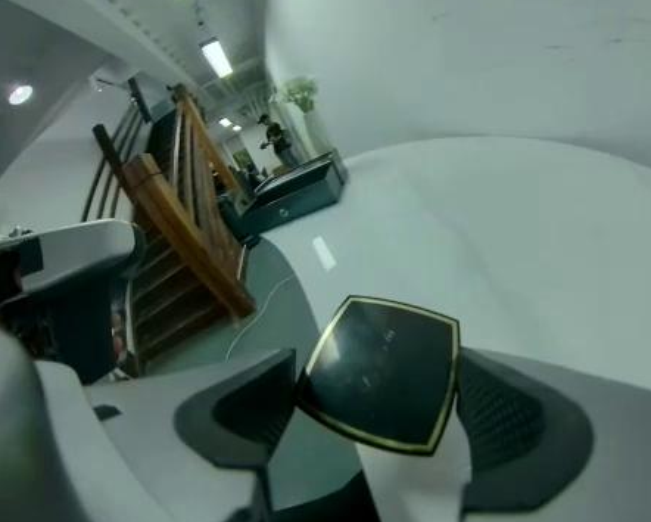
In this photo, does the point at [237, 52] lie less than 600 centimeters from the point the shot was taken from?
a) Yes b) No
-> a) Yes
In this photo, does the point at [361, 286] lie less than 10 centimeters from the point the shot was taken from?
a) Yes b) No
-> b) No
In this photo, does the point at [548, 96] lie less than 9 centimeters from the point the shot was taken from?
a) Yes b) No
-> b) No
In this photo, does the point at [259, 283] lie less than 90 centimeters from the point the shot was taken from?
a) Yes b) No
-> b) No
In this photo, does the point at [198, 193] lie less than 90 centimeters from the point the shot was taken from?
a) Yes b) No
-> b) No
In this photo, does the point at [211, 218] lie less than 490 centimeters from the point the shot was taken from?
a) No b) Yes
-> b) Yes
